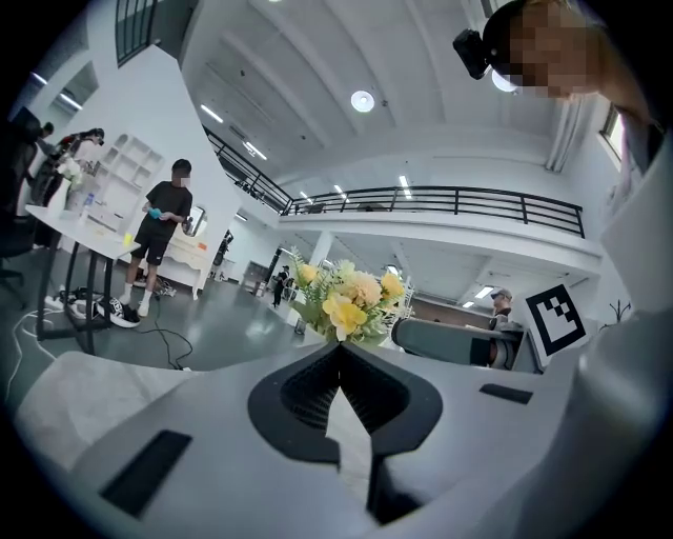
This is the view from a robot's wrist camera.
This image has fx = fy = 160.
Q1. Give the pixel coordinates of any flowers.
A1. (345,299)

